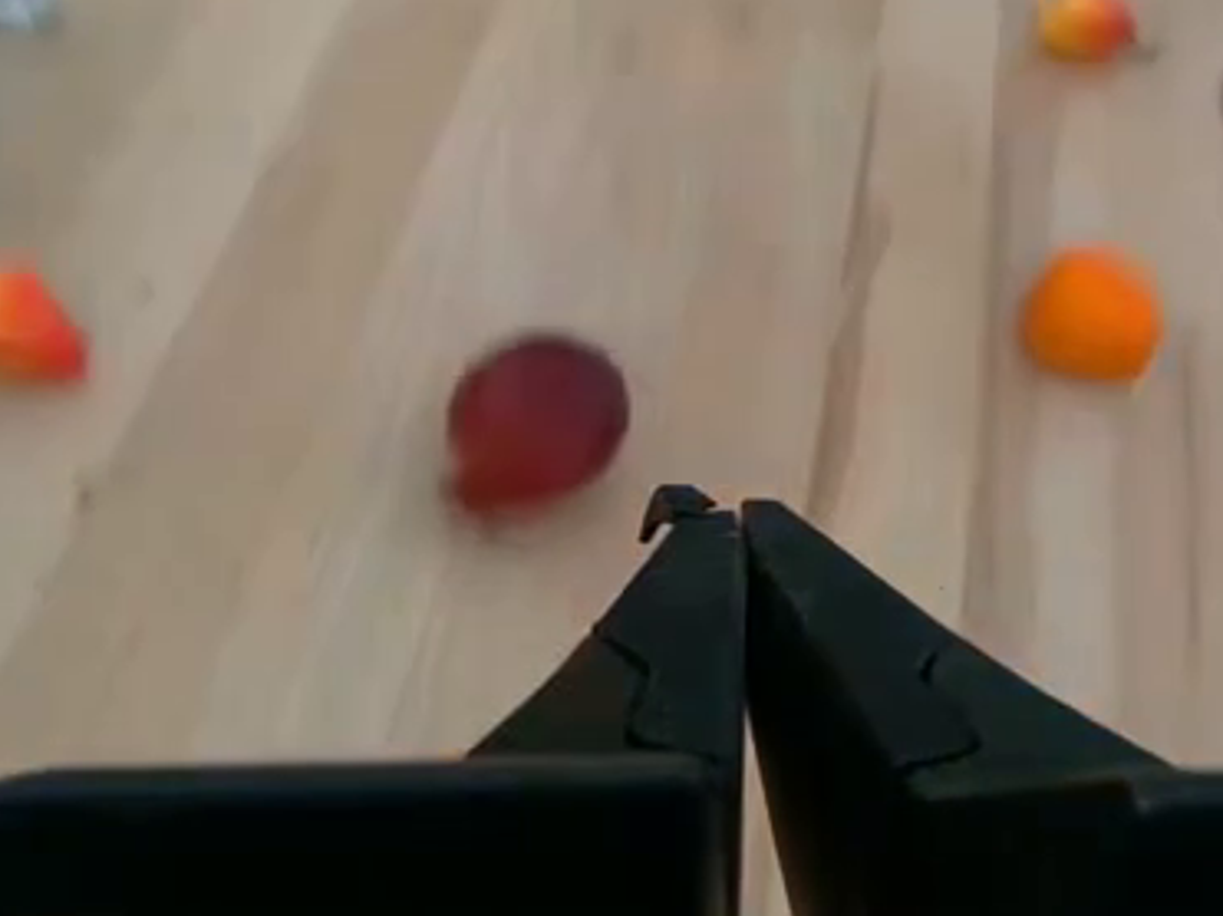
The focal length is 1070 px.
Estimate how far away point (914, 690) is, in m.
0.066
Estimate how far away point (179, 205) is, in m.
0.321
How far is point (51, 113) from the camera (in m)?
0.330
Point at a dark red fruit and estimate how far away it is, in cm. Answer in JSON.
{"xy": [538, 410], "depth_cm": 26.4}
